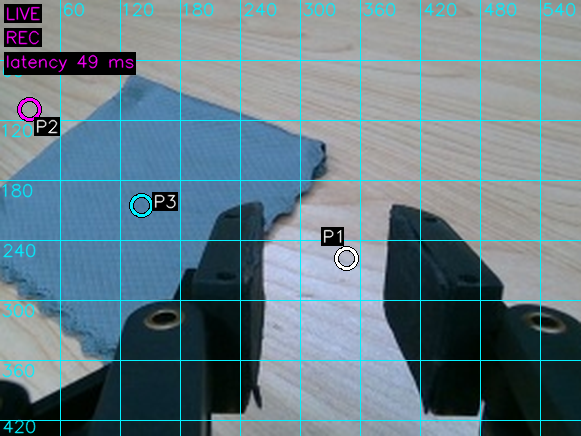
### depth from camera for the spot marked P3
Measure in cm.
20.7 cm

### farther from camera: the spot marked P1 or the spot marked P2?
the spot marked P2

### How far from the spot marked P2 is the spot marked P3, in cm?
12.1 cm

